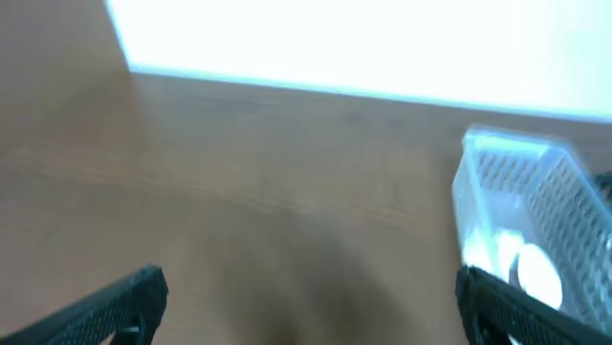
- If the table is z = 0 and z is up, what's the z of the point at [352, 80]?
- about 1.6 centimetres
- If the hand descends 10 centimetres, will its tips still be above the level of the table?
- yes
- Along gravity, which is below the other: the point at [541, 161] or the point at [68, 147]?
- the point at [68, 147]
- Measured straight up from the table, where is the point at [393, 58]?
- about 7.0 centimetres
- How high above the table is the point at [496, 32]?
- about 13.4 centimetres
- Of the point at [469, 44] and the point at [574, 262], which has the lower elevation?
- the point at [574, 262]
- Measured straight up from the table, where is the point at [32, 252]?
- about 0.0 centimetres
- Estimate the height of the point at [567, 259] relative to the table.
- about 1.8 centimetres
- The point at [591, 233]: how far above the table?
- about 5.9 centimetres
